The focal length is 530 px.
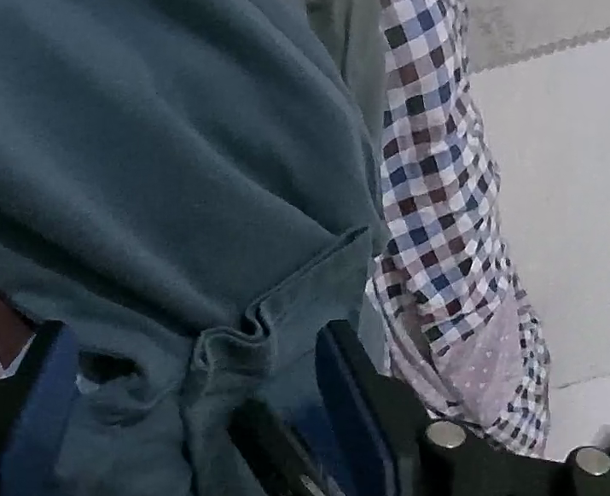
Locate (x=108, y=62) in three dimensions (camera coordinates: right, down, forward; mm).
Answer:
(-52, -50, 129)

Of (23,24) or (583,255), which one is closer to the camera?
(23,24)

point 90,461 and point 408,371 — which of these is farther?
point 408,371

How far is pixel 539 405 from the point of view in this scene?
3.511 feet

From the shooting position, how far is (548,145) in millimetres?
1153

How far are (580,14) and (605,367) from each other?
3.574ft

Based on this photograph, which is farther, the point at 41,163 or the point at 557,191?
the point at 557,191

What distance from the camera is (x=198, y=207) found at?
159 millimetres

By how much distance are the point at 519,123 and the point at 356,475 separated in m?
1.194

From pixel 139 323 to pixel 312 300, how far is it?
0.079 meters

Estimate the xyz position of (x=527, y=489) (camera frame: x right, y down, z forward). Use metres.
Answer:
(0.040, 0.041, 0.078)

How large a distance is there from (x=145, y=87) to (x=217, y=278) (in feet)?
0.224

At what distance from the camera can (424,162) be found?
70.6cm

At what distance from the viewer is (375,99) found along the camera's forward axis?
31.8 cm

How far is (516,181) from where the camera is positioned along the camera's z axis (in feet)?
3.962

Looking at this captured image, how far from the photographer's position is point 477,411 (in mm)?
947

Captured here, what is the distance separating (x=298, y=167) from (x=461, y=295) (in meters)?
0.679

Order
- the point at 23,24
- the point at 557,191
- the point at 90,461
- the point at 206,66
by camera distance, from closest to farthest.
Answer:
the point at 23,24
the point at 90,461
the point at 206,66
the point at 557,191

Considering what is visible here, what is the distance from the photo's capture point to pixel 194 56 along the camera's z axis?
15.5 cm

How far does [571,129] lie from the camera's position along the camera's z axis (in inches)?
44.36

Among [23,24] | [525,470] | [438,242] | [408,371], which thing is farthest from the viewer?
[408,371]

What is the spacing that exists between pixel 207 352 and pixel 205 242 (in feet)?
0.126

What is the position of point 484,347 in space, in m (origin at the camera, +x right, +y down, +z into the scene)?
(0.324, 0.177, 0.888)
